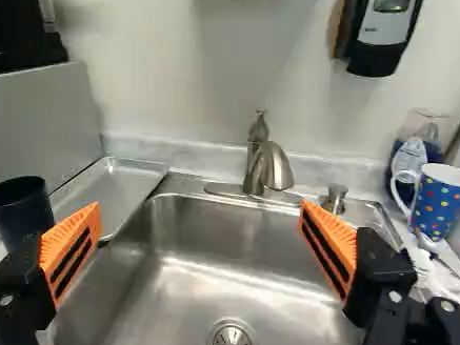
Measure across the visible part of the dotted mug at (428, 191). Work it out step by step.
Actual size ≈ 14.5 cm
Edges: (409, 226), (444, 164)
Size in the image = √((444 - 409)² + (226 - 164)²) = 71 px
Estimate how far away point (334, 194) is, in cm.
58.8
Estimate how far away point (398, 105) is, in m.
0.581
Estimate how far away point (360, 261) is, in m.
0.115
